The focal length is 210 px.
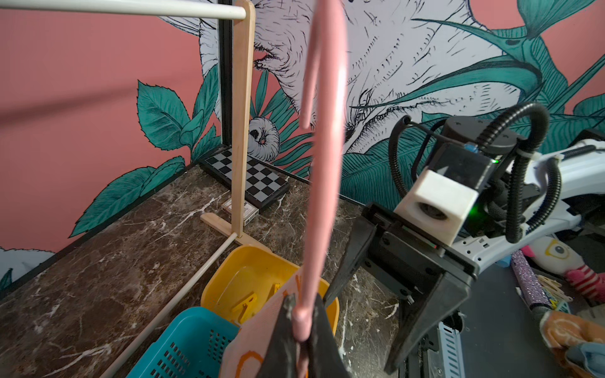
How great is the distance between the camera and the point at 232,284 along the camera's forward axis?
463 millimetres

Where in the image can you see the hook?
(324, 163)

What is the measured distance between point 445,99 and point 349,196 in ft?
1.344

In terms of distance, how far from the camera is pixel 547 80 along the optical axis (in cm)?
47.0

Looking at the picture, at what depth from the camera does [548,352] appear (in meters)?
0.481

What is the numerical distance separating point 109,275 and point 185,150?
410mm

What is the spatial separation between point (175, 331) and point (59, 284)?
0.299 metres

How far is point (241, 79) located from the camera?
12.91 inches

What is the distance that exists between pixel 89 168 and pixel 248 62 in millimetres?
451

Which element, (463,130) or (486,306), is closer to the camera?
(463,130)

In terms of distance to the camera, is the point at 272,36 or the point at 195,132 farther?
the point at 195,132

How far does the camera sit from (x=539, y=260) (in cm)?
65.5

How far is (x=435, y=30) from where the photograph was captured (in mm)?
494

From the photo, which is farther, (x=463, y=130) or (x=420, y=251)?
(x=463, y=130)

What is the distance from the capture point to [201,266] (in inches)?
19.06

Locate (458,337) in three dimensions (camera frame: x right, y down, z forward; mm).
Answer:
(359, 322, 470)

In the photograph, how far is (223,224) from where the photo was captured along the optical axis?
56.5 centimetres

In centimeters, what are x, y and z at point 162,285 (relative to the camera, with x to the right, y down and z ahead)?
(-27.9, 19.9, 44.0)

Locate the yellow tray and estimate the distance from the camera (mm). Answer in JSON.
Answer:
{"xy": [228, 271], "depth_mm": 452}
